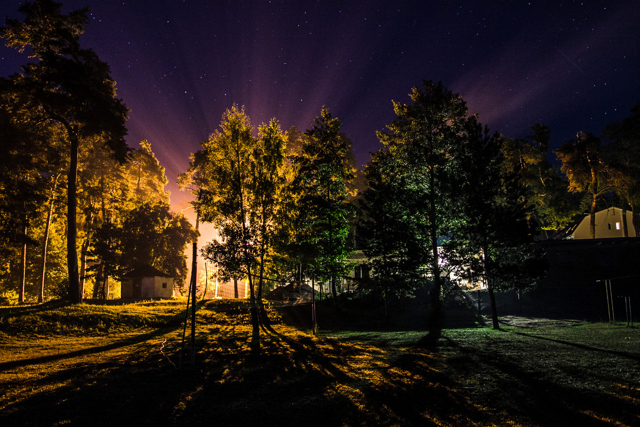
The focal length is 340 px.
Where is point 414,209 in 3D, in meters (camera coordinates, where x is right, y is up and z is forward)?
(5.93, 0.26, 20.83)

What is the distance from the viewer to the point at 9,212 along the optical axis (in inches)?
996

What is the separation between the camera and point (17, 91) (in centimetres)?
2132

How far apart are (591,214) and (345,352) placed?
4285cm

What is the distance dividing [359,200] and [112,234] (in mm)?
31047

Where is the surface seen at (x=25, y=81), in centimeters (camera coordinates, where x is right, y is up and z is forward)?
(-1807, 808, 2104)

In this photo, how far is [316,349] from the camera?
12.3 m

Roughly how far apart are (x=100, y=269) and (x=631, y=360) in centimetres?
4632

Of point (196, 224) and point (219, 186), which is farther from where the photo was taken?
point (196, 224)

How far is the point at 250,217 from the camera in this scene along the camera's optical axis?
1670 centimetres

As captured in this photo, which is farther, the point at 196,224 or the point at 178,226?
the point at 178,226

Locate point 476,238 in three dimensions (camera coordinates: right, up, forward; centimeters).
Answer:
(809, -128, 1715)

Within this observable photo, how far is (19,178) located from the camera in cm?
2752

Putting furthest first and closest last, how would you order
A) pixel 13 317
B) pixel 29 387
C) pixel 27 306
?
pixel 27 306
pixel 13 317
pixel 29 387

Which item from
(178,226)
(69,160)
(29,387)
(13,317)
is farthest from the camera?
(178,226)

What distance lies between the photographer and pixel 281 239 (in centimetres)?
1660

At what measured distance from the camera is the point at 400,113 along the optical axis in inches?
898

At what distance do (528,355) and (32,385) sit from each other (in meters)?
12.8

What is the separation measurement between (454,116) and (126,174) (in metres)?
39.0

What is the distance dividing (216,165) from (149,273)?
24.7 m

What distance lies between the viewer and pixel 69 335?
630 inches

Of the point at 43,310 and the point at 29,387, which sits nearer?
the point at 29,387

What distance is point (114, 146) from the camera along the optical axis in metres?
23.2
